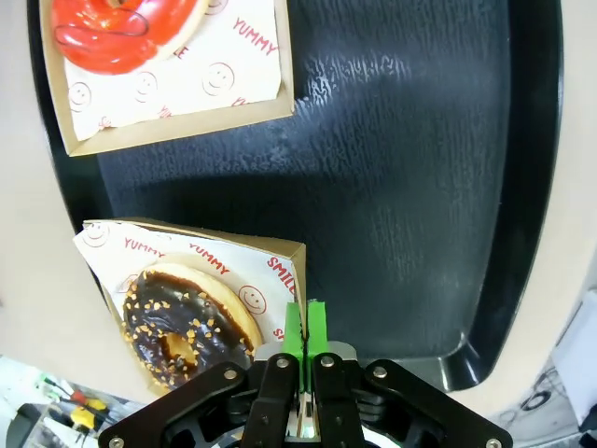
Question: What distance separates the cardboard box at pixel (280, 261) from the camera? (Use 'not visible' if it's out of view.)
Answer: About 148 mm.

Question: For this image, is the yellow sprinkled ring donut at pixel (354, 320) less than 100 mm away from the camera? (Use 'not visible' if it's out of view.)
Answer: not visible

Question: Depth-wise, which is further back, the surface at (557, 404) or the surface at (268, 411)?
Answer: The surface at (557, 404).

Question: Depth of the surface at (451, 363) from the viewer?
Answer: About 238 mm.

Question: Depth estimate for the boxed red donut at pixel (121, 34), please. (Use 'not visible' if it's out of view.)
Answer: About 120 mm.

